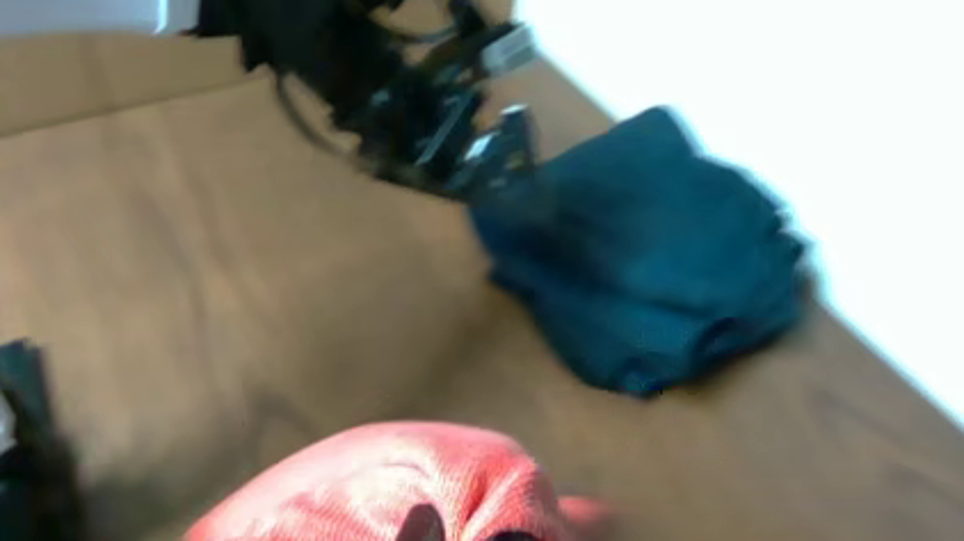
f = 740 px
Prompt: the black garment, width
a: 6 inches
b: 4 inches
c: 10 inches
Response: c: 10 inches

Prompt: Guess how far the black garment is from the lens.
a: 26 inches
b: 4 inches
c: 7 inches
d: 14 inches
Response: a: 26 inches

